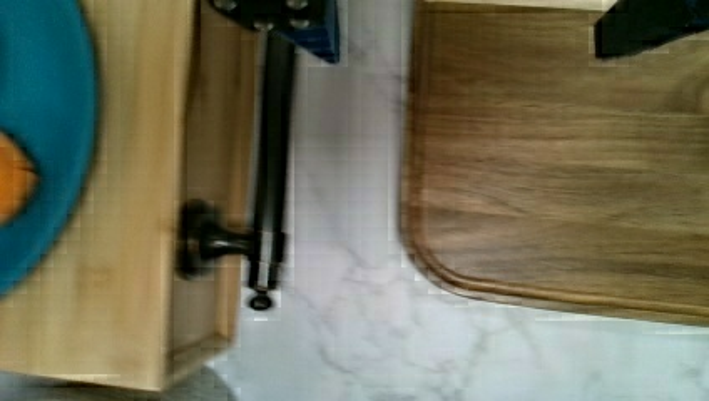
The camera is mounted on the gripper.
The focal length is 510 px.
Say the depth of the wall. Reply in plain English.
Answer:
There isn't a wall in this view.
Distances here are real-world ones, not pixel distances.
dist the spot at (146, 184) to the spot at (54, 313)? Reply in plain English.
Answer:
That's roughly 8.6cm.
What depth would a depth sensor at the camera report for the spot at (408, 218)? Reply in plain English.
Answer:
It's about 38.6cm away.
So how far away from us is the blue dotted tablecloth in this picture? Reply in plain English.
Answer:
I can't find the blue dotted tablecloth in this picture.
